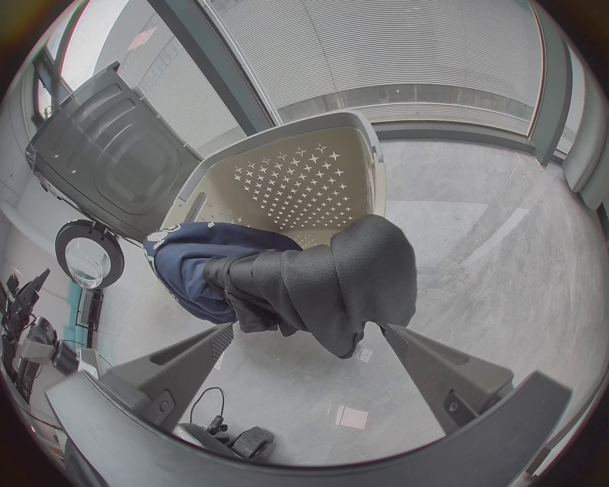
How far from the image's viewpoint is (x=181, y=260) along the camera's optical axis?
0.203m

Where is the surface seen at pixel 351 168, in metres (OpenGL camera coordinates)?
(0.086, 0.136, -0.280)

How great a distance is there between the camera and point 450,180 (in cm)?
45.4

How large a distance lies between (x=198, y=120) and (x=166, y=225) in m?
0.970

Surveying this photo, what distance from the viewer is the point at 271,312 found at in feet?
0.700

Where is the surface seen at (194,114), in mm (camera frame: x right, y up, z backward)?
(-673, 787, -728)

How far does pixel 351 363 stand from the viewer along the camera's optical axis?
34.3 centimetres

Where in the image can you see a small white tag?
[363,353]

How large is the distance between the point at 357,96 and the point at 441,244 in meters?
0.703

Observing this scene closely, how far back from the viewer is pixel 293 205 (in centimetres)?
44.6

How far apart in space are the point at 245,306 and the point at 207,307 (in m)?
0.087

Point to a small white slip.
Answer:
[351, 416]

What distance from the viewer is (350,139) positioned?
233mm

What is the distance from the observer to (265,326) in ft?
0.693

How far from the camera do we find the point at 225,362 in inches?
17.74

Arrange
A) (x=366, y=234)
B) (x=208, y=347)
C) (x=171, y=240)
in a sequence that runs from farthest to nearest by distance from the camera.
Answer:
1. (x=171, y=240)
2. (x=366, y=234)
3. (x=208, y=347)

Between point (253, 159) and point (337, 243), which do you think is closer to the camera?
point (337, 243)

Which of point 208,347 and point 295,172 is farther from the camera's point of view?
point 295,172

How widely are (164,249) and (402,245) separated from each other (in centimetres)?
30.8
